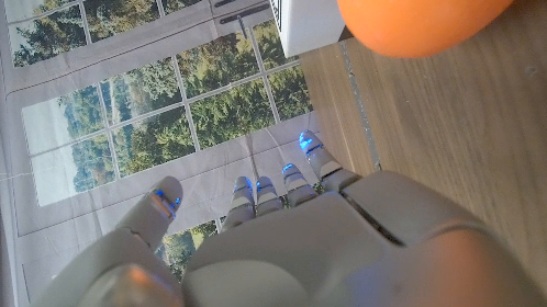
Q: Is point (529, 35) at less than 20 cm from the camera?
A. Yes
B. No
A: A
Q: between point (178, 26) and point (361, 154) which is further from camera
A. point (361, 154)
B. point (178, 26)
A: B
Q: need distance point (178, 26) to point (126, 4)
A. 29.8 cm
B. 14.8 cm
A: B
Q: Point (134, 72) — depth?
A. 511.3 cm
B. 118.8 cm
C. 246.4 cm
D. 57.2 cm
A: D
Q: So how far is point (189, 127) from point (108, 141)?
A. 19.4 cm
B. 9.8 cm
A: A
